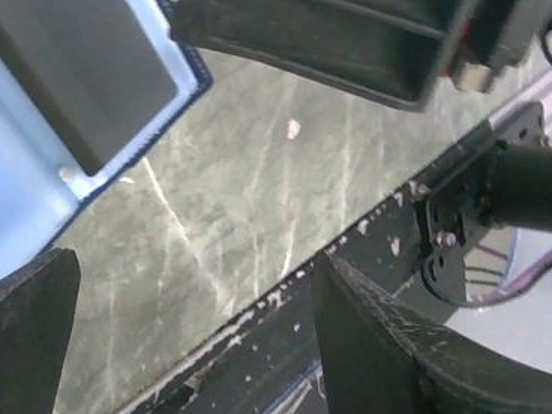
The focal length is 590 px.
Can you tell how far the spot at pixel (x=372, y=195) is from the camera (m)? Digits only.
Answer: 0.366
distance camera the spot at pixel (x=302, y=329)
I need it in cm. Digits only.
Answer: 33.1
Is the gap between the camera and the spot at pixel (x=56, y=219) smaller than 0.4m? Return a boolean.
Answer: True
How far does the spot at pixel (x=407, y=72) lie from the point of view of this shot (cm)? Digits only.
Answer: 17.7
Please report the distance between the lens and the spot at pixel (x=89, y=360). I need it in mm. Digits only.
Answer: 233
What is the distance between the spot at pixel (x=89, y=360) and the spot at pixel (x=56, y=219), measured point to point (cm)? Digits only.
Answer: 6.4
